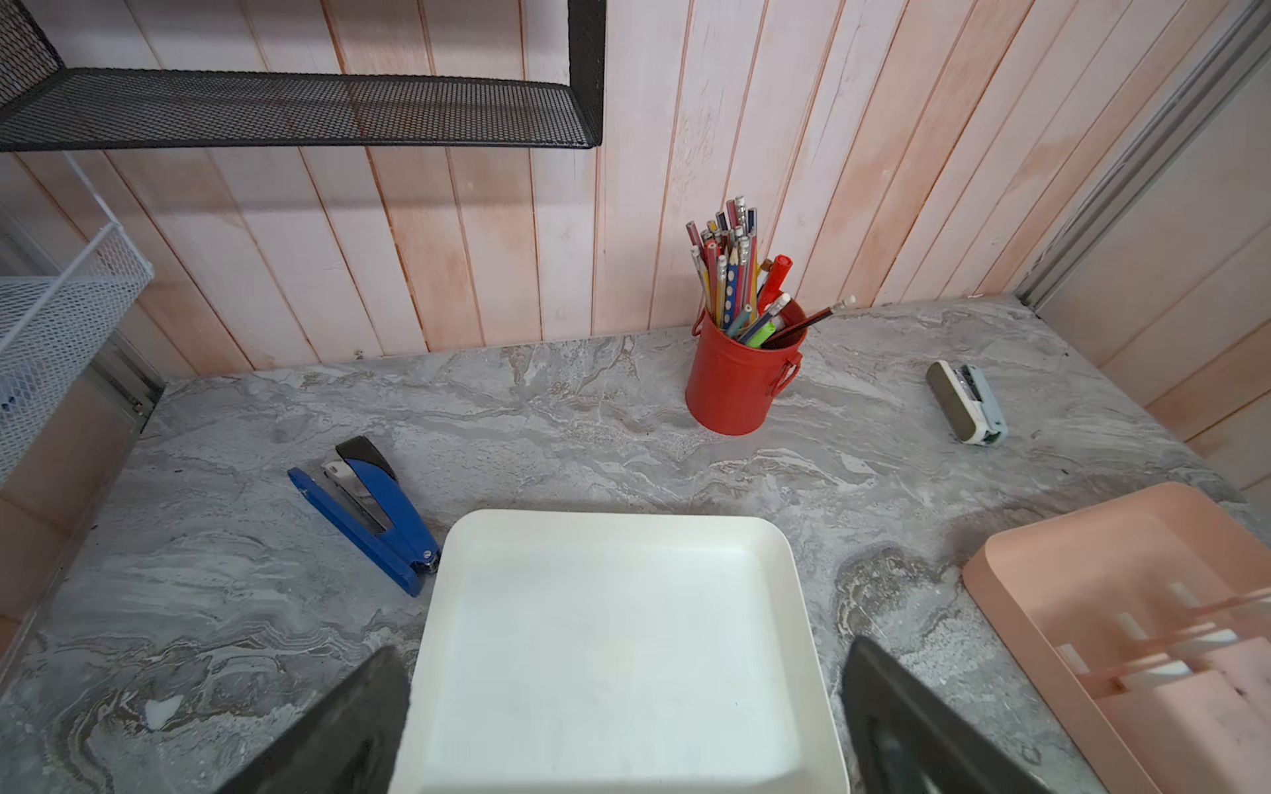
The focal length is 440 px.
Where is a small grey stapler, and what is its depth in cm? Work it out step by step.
Position in the image: (960, 384)
Edge pixels: (946, 361), (991, 445)
Span in the image = √((991 - 946)² + (445 - 361)²) = 95 px
True span ≈ 9.8 cm
Distance = focal length · true span / span in the image = 440 · 9.8 / 95 = 45.4 cm
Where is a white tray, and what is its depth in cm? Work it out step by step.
Position in the image: (615, 665)
Edge pixels: (420, 652), (815, 652)
Span in the image = 815 - 420 = 395 px
True span ≈ 27.1 cm
Distance = focal length · true span / span in the image = 440 · 27.1 / 395 = 30.2 cm
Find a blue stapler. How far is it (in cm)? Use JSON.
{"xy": [368, 508], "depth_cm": 36.1}
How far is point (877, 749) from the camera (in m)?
0.081
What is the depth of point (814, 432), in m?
0.472
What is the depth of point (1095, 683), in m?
0.322
